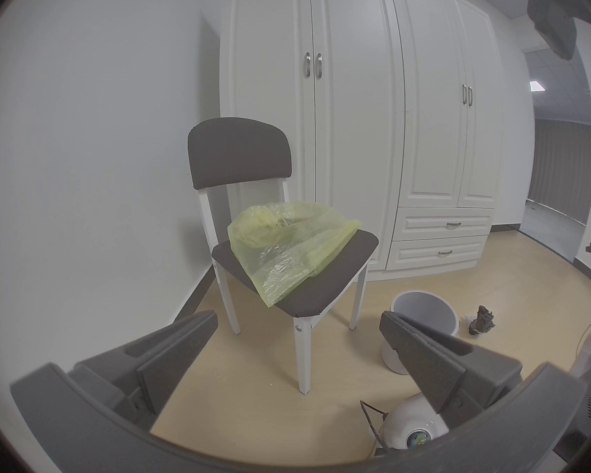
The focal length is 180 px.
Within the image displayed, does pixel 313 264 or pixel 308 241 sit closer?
pixel 313 264

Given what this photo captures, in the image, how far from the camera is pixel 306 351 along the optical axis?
36.8 cm

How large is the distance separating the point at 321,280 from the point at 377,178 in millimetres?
605

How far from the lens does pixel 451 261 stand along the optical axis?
0.92m

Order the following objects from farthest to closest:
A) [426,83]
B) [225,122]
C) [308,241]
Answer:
[426,83], [225,122], [308,241]

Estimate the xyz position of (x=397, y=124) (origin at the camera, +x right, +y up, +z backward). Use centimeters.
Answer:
(43.7, 47.7, -62.3)

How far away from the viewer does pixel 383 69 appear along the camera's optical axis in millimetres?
523

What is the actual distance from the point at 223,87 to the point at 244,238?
2.166 feet

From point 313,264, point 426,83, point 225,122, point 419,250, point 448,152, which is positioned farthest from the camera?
point 419,250

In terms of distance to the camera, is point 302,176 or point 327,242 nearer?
point 327,242

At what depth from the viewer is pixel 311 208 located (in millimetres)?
600

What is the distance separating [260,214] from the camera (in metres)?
0.55

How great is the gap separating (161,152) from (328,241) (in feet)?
2.40

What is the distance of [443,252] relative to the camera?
2.921 feet

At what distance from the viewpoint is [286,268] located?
330 millimetres

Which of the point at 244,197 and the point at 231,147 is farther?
the point at 244,197

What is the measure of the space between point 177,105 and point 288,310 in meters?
0.95

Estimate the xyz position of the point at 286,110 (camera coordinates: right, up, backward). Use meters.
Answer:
(-0.036, 0.499, -0.622)

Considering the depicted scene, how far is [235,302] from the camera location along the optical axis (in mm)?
872

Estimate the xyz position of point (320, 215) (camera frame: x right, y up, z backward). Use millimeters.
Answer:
(79, 66, -569)

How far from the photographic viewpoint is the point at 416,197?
759 millimetres

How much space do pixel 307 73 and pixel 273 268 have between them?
737 millimetres

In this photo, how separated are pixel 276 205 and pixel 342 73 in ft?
1.99
